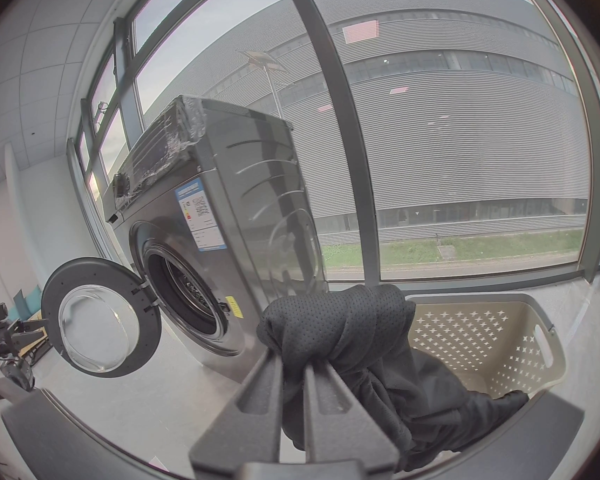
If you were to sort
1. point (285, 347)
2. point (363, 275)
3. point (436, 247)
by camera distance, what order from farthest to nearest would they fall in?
point (363, 275)
point (436, 247)
point (285, 347)

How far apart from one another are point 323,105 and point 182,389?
4.595 ft

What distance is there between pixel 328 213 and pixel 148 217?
73.0 cm

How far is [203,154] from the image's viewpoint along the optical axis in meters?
0.22

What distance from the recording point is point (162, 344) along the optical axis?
84.8 centimetres

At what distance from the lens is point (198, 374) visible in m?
0.65

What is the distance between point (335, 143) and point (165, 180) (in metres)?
0.68

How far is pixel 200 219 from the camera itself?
253mm

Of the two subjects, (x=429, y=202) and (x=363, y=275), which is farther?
(x=363, y=275)

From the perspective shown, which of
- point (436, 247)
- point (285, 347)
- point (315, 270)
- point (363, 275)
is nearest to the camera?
point (285, 347)

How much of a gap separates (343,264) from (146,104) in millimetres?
1940

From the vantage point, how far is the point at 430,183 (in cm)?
66.5

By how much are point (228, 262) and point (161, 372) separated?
98.0 centimetres

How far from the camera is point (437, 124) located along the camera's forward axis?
553 millimetres

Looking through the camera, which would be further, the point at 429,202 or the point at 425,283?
the point at 425,283

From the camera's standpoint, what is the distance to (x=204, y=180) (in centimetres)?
22.5

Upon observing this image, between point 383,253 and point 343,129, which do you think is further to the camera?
point 383,253

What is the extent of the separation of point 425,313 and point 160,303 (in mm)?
851

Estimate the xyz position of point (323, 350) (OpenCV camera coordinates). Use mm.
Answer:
(11, 47, 69)

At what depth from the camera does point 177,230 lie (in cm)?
28.7

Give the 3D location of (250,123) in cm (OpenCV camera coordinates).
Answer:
(-9.8, -23.7, 32.4)

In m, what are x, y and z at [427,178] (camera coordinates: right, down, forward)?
(0.539, -0.263, 0.661)

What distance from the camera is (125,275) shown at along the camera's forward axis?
0.44m
